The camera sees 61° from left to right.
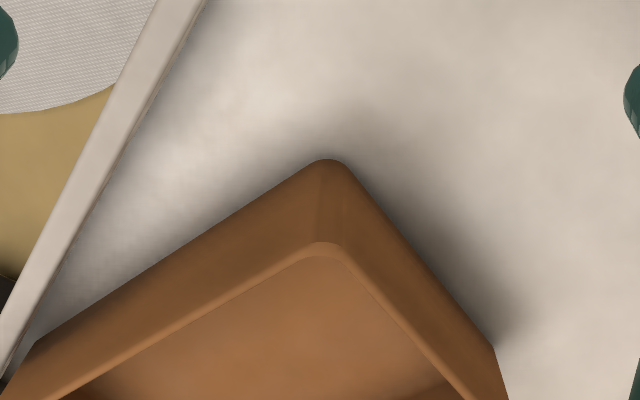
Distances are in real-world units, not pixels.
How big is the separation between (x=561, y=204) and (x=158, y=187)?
22.3 centimetres

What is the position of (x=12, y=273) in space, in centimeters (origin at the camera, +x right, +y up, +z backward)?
(-76.0, -18.2, -134.2)

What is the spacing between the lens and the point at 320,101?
0.892 feet

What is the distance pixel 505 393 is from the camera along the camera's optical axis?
316mm

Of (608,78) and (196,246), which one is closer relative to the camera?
(608,78)

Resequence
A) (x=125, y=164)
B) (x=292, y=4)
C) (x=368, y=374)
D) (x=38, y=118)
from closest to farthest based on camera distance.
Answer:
(x=292, y=4), (x=125, y=164), (x=368, y=374), (x=38, y=118)

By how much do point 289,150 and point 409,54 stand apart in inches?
3.09

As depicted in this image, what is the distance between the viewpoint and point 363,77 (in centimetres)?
26.4

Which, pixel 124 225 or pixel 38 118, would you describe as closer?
pixel 124 225

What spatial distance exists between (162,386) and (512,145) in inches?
11.18

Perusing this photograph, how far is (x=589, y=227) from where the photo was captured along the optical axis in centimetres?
30.6

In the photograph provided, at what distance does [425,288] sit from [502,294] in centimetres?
7.3

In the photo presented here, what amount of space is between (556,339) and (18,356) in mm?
367

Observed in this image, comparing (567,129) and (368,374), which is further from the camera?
(368,374)

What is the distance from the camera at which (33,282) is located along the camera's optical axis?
0.307 metres

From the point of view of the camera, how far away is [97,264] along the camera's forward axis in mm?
334

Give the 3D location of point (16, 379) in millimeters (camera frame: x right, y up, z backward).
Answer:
(-185, -109, -331)

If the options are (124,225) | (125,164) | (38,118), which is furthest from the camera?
(38,118)

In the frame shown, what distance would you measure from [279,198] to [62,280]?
165 millimetres

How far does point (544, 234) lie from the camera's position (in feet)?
1.015

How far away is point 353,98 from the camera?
0.887ft

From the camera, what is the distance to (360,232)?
24.8 cm

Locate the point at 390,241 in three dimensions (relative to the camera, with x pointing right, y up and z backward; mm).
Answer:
(36, -21, -280)
